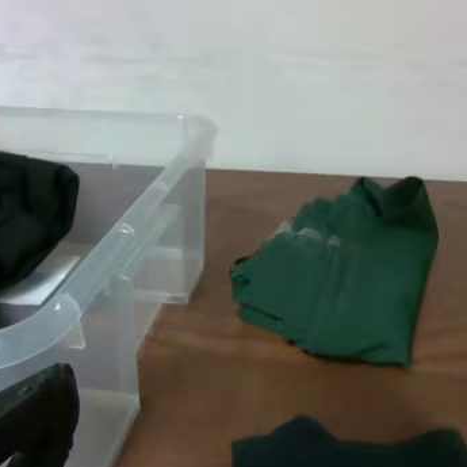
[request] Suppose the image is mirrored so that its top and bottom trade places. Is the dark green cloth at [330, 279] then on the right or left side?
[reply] right
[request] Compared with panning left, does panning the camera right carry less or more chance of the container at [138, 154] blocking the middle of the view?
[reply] less
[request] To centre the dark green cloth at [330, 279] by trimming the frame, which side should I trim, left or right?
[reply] left
